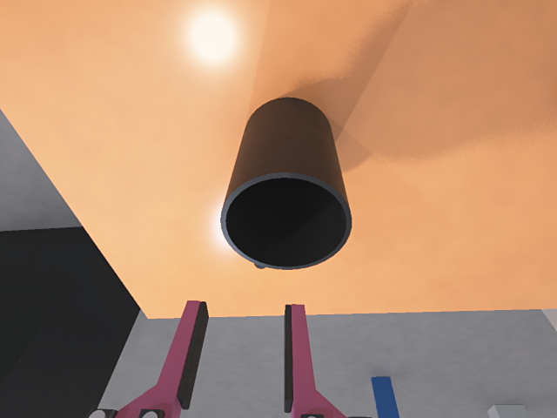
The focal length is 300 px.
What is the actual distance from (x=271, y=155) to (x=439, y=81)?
14.4cm

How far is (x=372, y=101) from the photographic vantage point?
22.4 centimetres

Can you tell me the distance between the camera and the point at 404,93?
22.0 cm

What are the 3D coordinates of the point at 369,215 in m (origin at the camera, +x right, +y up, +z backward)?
(0.089, -0.006, -0.295)

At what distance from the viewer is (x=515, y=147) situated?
243 mm

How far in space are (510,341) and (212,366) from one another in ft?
6.420

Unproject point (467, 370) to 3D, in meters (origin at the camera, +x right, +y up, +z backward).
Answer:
(1.319, -1.125, -2.088)

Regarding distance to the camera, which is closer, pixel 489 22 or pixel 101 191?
pixel 489 22

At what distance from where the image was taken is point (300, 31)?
0.646 ft

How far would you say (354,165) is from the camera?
0.852ft

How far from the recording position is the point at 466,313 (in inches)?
64.92

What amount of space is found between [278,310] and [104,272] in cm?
111.3

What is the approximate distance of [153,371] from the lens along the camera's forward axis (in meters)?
2.289

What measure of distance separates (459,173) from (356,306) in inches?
8.51

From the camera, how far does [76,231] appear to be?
1299 millimetres

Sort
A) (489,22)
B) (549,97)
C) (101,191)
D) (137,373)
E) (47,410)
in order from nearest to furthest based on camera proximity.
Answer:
1. (489,22)
2. (549,97)
3. (101,191)
4. (47,410)
5. (137,373)

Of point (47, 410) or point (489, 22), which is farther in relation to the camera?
point (47, 410)

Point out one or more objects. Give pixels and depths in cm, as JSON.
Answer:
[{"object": "mug", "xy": [286, 205], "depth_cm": 23.6}]
